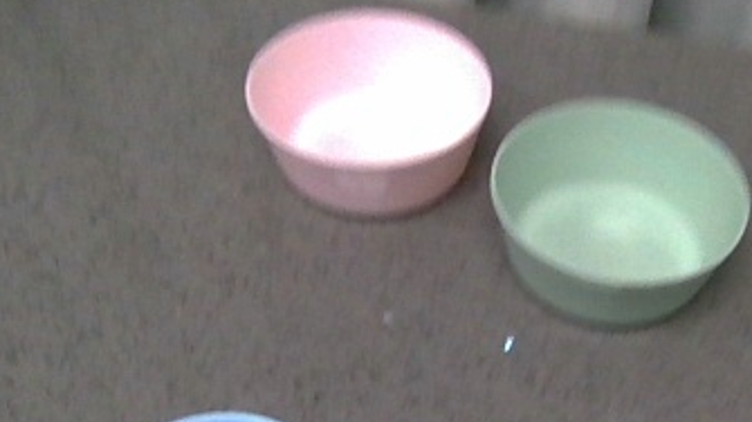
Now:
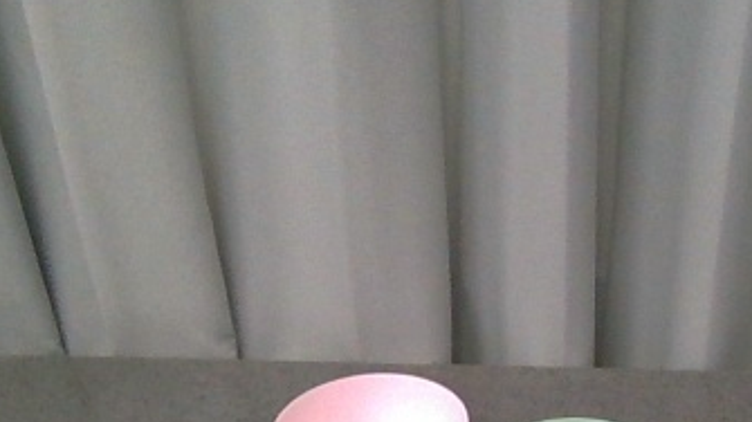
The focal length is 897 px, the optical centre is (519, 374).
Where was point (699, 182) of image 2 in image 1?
out of view
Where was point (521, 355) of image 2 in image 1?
[562, 3]
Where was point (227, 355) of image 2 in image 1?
out of view
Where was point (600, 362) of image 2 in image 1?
[656, 21]
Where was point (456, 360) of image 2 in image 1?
out of view
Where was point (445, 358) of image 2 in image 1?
out of view
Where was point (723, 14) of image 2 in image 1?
out of view
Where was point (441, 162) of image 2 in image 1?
out of view
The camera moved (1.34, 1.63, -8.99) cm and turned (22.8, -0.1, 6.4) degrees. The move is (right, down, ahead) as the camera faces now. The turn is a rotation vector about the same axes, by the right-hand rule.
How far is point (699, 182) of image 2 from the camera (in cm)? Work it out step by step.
Match in image 1: out of view, so can't triangulate
Depth ≈ 65.2 cm
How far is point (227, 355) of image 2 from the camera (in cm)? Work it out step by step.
Match in image 1: out of view, so can't triangulate
Depth ≈ 74.7 cm
